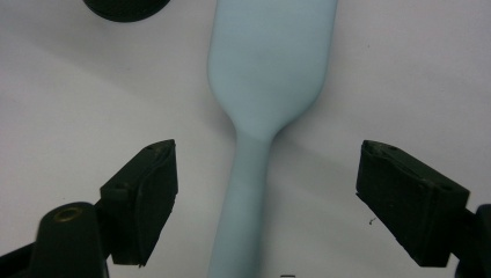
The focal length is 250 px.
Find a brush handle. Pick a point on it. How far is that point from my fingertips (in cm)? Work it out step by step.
Where the fingertips would meet: at (264, 158), depth: about 11.2 cm
Brush handle: at (235, 255), depth: about 13.5 cm
Forward = object depth - fingertip depth = 13.5 - 11.2 = 2.3 cm
Right of the fingertips: about -1.4 cm
Down from the fingertips: about 5.4 cm
Total distance = sqrt(forward^2 + right^2 + down^2) = sqrt(2.3^2 + (-1.4)^2 + 5.4^2) = 6.0 cm
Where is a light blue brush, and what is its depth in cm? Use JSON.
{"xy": [268, 56], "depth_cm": 13.6}
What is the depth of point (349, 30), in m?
0.178
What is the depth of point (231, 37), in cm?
14.0
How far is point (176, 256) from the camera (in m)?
0.165
